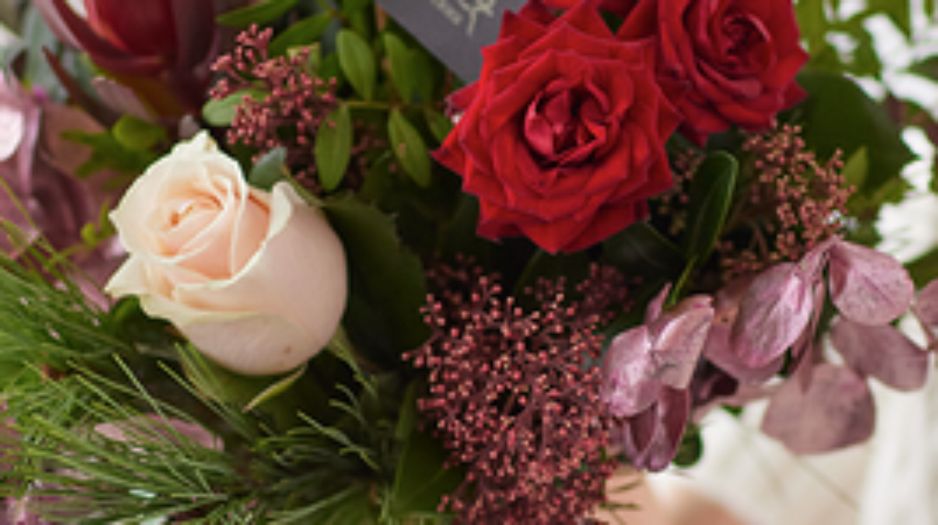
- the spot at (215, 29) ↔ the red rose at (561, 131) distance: 4 inches
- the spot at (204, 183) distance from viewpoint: 21 inches
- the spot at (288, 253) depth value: 21 inches
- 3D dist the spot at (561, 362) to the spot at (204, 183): 4 inches
